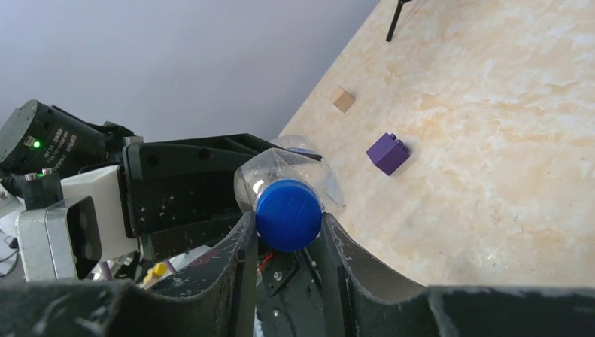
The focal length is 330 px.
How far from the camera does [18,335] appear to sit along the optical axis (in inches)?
1.20

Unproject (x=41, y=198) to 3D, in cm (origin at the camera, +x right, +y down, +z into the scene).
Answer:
(-12.9, 1.5, 16.3)

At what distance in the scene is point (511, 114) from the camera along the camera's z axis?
0.339m

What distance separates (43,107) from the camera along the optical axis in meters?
0.229

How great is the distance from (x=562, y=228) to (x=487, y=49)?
9.78 inches

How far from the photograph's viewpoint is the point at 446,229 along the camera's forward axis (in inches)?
13.11

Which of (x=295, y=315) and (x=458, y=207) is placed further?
(x=295, y=315)

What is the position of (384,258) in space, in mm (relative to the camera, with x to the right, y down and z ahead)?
(101, 105, 376)

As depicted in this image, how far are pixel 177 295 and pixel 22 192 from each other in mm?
149

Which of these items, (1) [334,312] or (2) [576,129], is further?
(2) [576,129]

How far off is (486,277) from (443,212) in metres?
0.081

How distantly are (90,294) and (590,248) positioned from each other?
320 mm

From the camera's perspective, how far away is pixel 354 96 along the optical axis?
58.5 cm

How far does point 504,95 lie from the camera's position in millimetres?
356

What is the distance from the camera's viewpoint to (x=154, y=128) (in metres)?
0.714

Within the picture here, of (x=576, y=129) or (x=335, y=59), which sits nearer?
(x=576, y=129)

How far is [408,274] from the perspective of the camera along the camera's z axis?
341 millimetres

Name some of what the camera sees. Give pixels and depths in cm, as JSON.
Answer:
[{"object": "black motor housing", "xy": [45, 139], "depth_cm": 22.3}]
